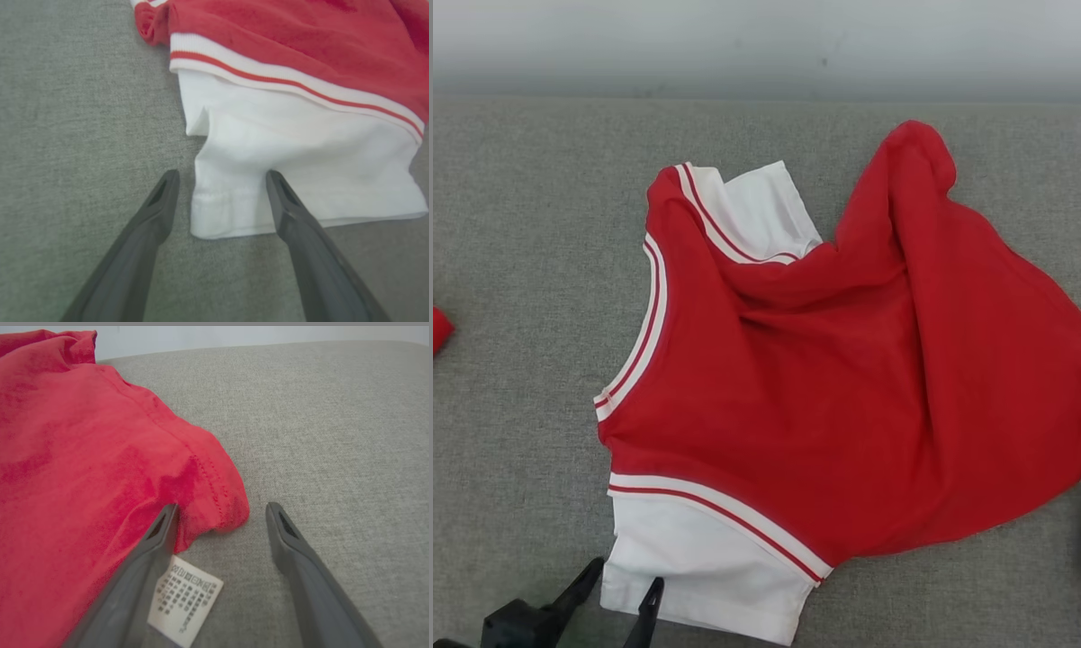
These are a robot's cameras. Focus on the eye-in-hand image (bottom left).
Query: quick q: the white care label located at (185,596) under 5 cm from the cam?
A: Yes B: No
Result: B
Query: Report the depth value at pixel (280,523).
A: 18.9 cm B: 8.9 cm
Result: B
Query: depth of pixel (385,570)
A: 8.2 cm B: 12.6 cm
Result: A
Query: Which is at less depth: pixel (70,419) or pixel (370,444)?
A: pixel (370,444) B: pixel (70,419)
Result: A
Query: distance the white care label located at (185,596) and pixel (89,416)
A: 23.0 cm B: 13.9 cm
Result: B
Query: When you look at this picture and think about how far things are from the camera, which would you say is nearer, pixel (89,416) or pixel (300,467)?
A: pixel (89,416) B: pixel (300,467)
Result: B
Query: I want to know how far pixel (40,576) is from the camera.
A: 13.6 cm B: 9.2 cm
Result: B
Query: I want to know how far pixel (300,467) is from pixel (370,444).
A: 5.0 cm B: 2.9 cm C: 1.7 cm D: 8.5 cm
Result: A
